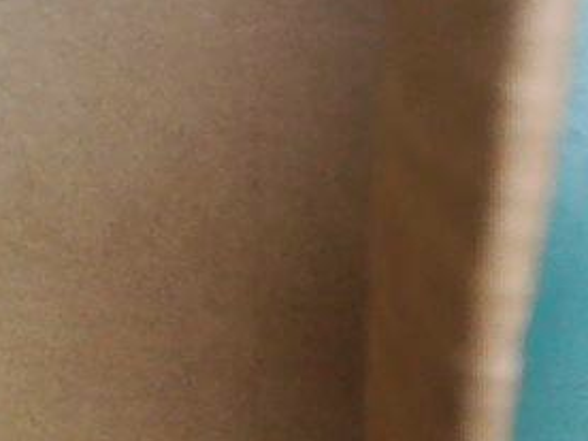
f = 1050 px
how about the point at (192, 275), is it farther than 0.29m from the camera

no

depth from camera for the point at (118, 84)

0.159m

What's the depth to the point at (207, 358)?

0.166m

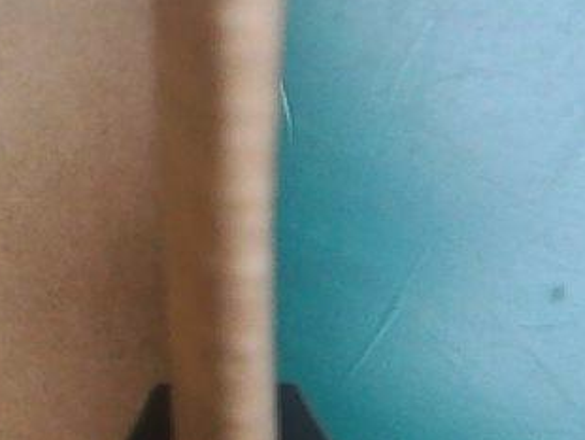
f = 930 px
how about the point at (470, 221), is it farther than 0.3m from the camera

no

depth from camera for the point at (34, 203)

0.184m

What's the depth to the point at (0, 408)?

0.194m

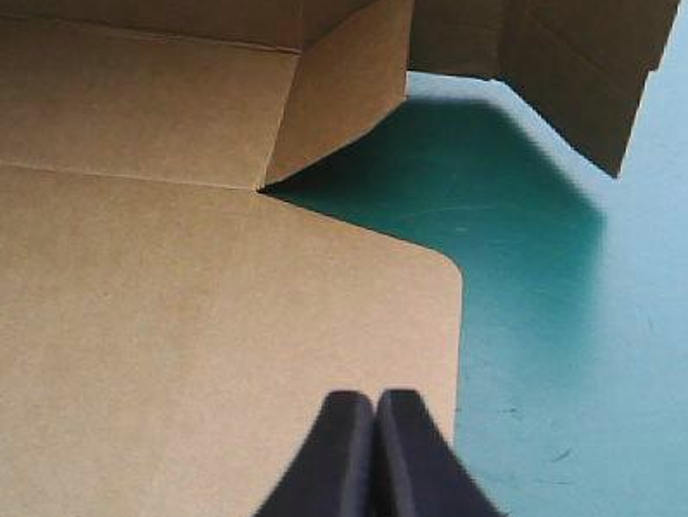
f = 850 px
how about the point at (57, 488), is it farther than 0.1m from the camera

yes

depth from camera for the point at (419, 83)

0.441m

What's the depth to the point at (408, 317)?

0.329m

